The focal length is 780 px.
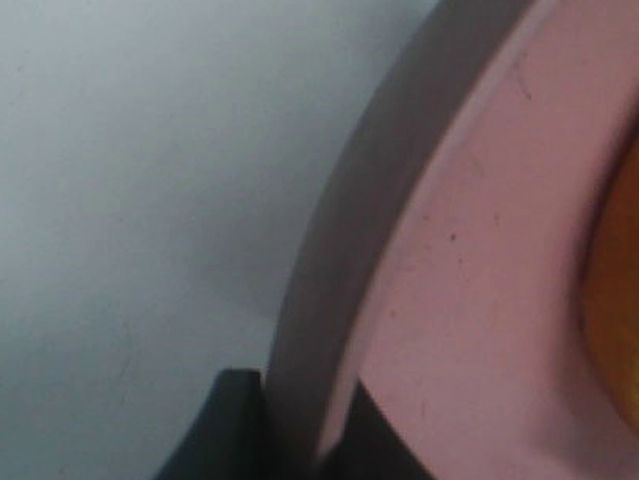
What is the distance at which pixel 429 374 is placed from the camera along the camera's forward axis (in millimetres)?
132

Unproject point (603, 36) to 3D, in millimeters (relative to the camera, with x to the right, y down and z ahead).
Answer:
(47, -33, 130)

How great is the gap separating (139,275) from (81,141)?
46mm

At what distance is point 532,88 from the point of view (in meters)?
0.126

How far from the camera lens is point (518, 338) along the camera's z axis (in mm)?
147

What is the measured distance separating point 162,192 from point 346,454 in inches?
6.05

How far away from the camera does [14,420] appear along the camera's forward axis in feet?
0.734

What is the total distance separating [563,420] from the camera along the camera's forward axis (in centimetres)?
15.9

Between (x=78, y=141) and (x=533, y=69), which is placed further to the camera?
(x=78, y=141)

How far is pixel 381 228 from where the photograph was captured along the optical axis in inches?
3.35

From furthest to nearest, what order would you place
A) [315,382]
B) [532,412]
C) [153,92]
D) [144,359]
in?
[144,359] → [153,92] → [532,412] → [315,382]

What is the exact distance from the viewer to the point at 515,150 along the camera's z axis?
130 millimetres

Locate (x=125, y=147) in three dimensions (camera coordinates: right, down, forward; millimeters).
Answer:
(-55, -26, 219)

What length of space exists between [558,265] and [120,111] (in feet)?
0.417

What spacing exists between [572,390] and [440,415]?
0.037 meters

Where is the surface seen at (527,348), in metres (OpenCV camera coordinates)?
(0.039, 0.020, 0.149)

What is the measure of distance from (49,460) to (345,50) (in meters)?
0.159

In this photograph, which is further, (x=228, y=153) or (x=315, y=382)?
(x=228, y=153)

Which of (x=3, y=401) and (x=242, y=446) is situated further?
(x=3, y=401)

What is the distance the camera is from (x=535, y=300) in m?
0.147

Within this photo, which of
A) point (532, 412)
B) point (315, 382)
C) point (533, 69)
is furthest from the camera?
point (532, 412)

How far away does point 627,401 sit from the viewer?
150 mm

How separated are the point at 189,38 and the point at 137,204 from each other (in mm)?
51
